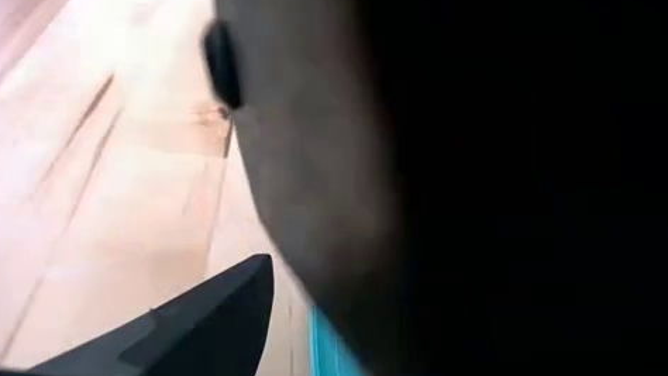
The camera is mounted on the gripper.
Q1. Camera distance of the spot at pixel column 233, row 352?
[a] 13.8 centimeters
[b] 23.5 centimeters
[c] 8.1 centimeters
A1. c

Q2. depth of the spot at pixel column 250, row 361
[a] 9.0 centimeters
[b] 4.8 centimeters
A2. a

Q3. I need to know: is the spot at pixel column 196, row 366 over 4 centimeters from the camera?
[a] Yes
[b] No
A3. a

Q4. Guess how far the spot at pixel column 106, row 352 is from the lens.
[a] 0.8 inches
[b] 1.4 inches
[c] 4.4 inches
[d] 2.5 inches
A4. d

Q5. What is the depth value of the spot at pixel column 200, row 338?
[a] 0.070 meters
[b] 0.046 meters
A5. a

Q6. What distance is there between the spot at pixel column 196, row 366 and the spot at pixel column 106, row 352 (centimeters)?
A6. 1.3 centimeters.

